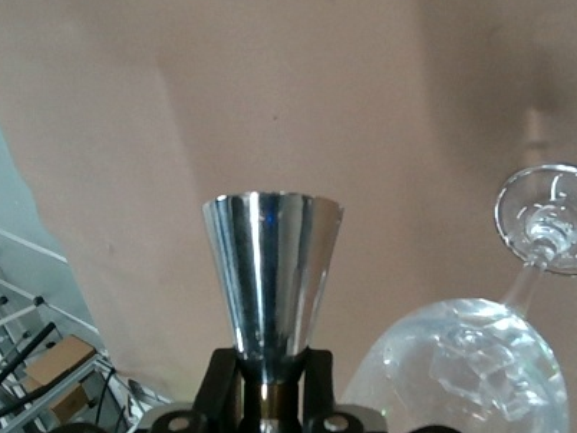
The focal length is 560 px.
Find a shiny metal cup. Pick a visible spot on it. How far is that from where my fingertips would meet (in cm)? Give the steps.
Where the fingertips would meet: pixel (271, 404), depth ~ 16.4 cm
Shiny metal cup: pixel (270, 238), depth ~ 14.0 cm
Ahead = object depth - fingertip depth = 14.0 - 16.4 = -2.4 cm
Right of the fingertips ~ 0.1 cm
Down from the fingertips ~ -5.1 cm
Distance = sqrt(ahead**2 + right**2 + down**2) = sqrt((-2.4)**2 + 0.1**2 + (-5.1)**2) = 5.6 cm
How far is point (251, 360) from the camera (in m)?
0.14
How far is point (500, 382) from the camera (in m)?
0.20
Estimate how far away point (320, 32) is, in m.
0.33
